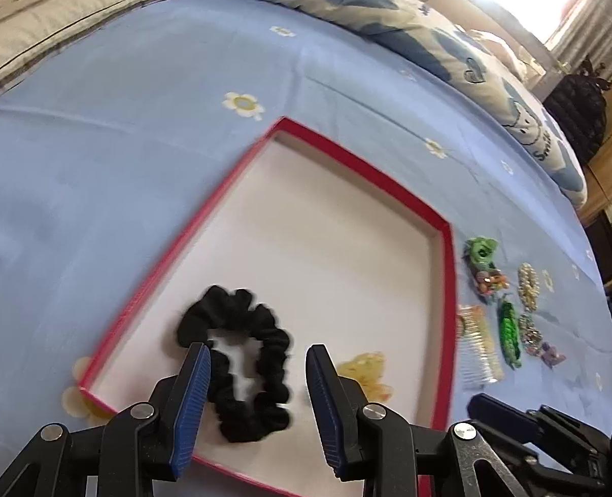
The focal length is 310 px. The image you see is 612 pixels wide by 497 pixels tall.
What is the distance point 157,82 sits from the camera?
0.281m

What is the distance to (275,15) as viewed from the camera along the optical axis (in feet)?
1.795

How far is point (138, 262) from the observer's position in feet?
0.574

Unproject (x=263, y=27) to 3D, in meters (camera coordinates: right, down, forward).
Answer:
(-0.060, -0.418, 0.478)

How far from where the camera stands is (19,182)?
0.159 m

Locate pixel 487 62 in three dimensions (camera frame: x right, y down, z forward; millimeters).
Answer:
(626, -619, 774)

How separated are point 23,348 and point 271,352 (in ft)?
0.473

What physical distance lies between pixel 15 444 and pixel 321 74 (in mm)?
541

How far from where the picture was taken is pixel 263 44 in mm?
427

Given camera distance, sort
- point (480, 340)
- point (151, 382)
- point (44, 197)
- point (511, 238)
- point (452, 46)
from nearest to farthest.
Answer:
1. point (151, 382)
2. point (44, 197)
3. point (480, 340)
4. point (511, 238)
5. point (452, 46)

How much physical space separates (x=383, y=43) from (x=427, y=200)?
590 millimetres

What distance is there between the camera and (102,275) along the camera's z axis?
6.27 inches

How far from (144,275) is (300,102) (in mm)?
289

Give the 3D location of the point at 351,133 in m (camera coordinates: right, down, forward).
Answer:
(0.060, -0.143, 0.371)

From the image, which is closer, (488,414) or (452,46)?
(488,414)

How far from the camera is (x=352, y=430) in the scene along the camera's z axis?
0.073 meters

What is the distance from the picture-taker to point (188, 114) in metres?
0.270

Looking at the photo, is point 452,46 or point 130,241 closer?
point 130,241

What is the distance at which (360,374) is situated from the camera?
0.571 feet

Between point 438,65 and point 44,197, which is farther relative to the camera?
point 438,65

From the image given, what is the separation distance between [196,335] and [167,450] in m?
0.093

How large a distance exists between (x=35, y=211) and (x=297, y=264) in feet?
0.646

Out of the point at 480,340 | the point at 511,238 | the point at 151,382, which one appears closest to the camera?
the point at 151,382
